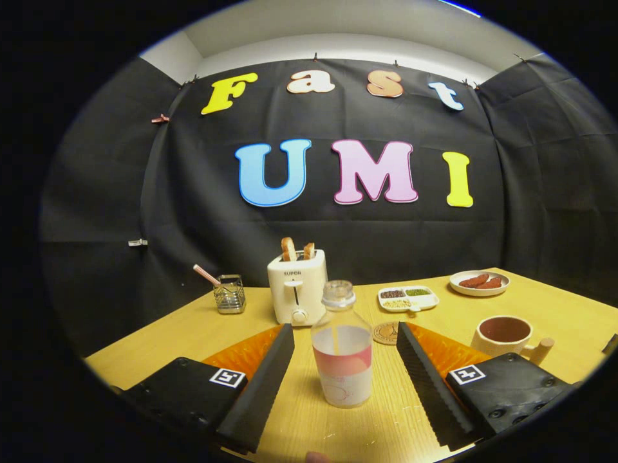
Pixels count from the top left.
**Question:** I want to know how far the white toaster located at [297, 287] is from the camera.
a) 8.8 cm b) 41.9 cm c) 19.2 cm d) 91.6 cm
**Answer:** b

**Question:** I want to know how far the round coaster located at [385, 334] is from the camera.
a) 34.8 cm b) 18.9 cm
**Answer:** a

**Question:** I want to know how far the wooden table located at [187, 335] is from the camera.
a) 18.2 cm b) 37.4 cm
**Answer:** b

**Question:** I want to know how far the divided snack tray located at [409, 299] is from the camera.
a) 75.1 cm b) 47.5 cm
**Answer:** b

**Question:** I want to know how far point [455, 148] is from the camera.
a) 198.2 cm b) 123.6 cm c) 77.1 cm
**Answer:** c

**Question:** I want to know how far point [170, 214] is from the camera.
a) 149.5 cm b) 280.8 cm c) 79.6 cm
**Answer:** c

